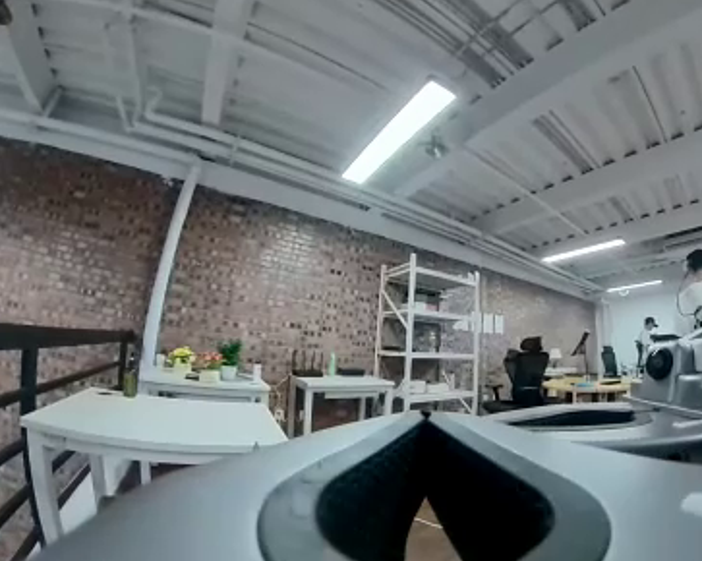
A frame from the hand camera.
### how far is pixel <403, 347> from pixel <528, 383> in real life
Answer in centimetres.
Roughly 140.8 centimetres.

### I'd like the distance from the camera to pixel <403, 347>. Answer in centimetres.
Roughly 311.3 centimetres.

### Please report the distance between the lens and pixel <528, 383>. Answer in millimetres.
Roughly 2536 millimetres.

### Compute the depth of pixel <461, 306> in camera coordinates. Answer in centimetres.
Roughly 352.2 centimetres.

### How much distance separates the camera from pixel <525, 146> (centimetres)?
Roughly 217.6 centimetres.

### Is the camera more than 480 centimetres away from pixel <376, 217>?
No.

